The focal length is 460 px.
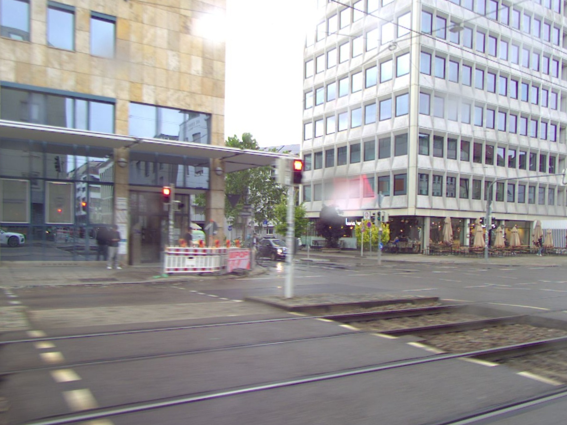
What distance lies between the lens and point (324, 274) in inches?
731

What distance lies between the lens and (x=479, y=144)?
151 ft

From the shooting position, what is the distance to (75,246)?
18520 mm

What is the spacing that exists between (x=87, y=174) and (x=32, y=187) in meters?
2.20

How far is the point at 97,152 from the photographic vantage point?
1911 cm

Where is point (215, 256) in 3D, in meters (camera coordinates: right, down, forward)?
(-2.72, 1.67, 18.29)

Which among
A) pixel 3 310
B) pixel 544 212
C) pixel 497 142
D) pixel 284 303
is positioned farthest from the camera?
pixel 544 212

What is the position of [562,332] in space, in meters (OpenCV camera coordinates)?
(4.66, 1.96, 8.06)

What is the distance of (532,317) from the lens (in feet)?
32.7

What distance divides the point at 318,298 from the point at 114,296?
16.4 ft

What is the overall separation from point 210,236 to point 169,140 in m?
4.00

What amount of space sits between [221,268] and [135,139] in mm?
6151

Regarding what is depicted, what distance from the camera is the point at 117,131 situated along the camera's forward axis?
19462 millimetres

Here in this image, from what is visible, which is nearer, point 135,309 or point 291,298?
point 135,309

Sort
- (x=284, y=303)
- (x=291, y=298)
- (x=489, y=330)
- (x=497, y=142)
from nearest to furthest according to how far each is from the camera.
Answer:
(x=489, y=330) < (x=284, y=303) < (x=291, y=298) < (x=497, y=142)

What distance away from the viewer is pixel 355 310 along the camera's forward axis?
954cm

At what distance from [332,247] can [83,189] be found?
28.3 m

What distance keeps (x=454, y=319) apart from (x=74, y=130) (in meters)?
13.6

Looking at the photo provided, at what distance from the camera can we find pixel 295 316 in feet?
27.6

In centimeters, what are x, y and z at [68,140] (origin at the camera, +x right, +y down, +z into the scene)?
(-855, -276, 1803)

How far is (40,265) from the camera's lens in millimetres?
17416

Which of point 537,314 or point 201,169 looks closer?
point 537,314

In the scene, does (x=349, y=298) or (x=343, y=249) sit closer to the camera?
(x=349, y=298)
